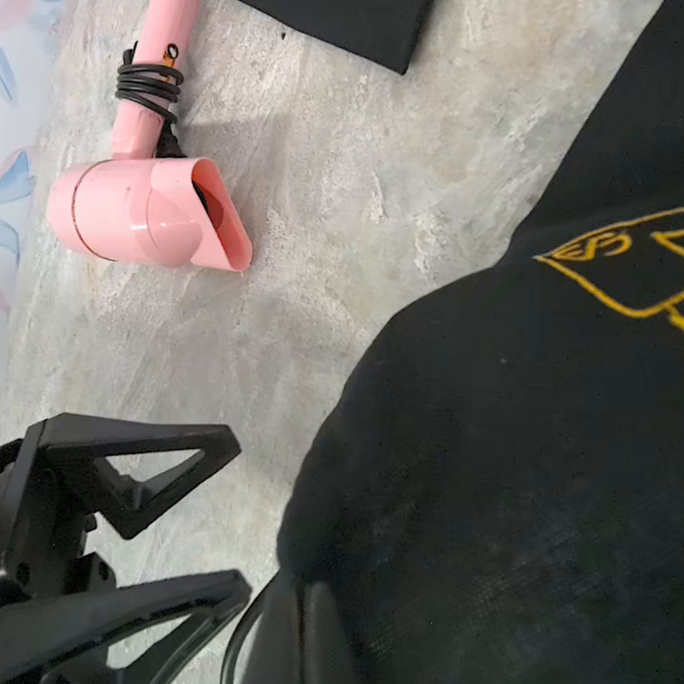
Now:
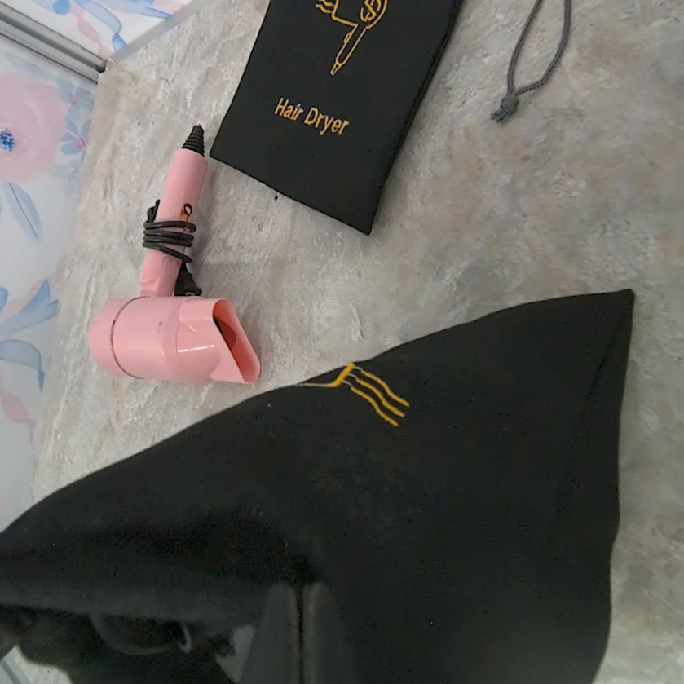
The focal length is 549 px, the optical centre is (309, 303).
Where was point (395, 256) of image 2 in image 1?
[438, 105]
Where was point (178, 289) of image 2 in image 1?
[158, 152]
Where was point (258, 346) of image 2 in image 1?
[251, 227]
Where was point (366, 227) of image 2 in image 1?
[401, 67]
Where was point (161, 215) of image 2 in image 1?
[138, 58]
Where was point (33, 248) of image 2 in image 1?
[6, 111]
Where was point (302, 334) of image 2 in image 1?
[306, 212]
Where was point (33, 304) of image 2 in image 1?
[9, 177]
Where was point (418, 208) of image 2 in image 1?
[477, 36]
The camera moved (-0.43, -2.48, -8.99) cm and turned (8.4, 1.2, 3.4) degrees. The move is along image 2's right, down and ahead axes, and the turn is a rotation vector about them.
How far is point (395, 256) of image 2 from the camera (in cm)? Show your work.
In image 1: (438, 105)
Lens distortion: small, but non-square pixels can throw off triangulation
Estimated depth ~ 37.4 cm
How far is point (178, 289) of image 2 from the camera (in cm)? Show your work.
In image 1: (158, 152)
Lens distortion: small, but non-square pixels can throw off triangulation
Estimated depth ~ 52.3 cm
